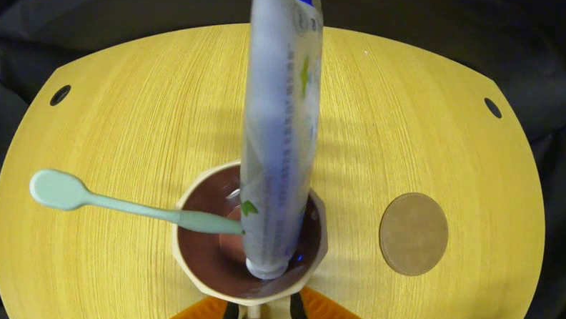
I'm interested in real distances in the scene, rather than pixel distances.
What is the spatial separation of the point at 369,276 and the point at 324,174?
0.134 metres

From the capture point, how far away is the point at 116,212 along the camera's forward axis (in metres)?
0.203

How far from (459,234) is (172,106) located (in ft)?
1.442

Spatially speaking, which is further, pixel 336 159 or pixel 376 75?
pixel 376 75

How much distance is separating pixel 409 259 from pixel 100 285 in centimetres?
36.1

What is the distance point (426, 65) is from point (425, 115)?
172mm

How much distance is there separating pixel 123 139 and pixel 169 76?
13.2 cm

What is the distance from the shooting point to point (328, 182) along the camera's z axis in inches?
9.33

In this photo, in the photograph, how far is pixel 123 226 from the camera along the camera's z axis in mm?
197

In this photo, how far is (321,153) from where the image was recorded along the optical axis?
252mm

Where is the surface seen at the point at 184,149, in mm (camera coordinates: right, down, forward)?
(-113, -16, 248)

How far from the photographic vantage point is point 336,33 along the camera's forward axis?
0.363 m

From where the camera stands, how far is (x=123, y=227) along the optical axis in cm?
19.6

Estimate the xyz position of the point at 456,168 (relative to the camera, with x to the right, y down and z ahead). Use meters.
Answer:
(0.259, 0.001, 0.271)

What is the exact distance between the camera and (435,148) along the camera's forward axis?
28.1 centimetres

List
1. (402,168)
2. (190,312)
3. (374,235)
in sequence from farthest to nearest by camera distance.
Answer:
(402,168), (374,235), (190,312)

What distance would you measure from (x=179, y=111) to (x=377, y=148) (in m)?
0.256

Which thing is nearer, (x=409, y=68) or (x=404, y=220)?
(x=404, y=220)

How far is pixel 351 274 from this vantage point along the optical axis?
0.645 feet

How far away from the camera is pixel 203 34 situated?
34.9 centimetres

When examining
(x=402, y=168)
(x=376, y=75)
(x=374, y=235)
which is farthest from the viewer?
(x=376, y=75)

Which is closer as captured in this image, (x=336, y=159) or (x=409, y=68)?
(x=336, y=159)

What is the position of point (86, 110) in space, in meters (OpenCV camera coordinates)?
(-0.314, -0.112, 0.266)
